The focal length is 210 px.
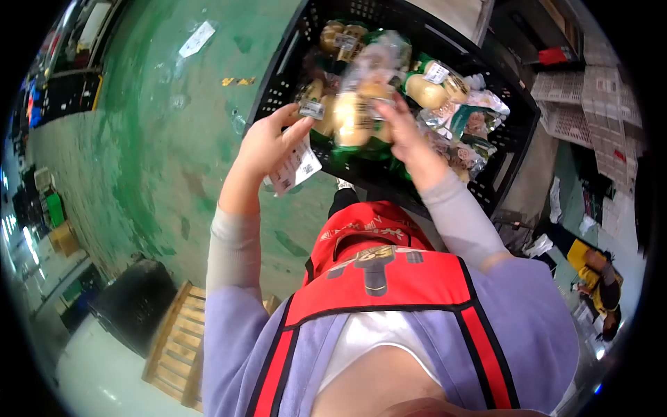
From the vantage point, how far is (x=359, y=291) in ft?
0.730

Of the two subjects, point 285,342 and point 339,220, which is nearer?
point 285,342

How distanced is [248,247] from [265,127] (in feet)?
0.566

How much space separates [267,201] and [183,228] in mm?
834

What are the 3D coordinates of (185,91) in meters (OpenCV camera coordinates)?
(-0.925, -0.755, 1.047)

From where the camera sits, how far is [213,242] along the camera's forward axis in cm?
28.3

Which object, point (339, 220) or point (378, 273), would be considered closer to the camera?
point (378, 273)

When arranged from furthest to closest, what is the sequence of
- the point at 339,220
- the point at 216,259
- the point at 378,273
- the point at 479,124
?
the point at 339,220 → the point at 479,124 → the point at 216,259 → the point at 378,273

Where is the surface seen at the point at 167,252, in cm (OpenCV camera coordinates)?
(-148.7, 44.8, 159.0)

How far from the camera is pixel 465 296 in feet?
0.576

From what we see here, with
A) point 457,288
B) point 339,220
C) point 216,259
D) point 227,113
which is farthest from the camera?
point 227,113

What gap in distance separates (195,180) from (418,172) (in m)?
1.443

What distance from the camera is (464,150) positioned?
39.9 cm

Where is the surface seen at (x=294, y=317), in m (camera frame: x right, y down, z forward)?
(-0.035, 0.131, 0.224)

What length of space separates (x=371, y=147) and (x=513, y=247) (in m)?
1.533

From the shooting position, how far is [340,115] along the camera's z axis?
1.059ft

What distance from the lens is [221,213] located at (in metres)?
0.273

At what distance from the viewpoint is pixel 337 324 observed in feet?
0.641

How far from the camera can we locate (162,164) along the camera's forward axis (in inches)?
49.39

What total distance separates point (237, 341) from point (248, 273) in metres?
0.117

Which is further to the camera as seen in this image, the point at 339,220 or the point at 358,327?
the point at 339,220

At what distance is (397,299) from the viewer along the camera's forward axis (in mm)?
199

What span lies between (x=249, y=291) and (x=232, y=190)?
0.157 metres
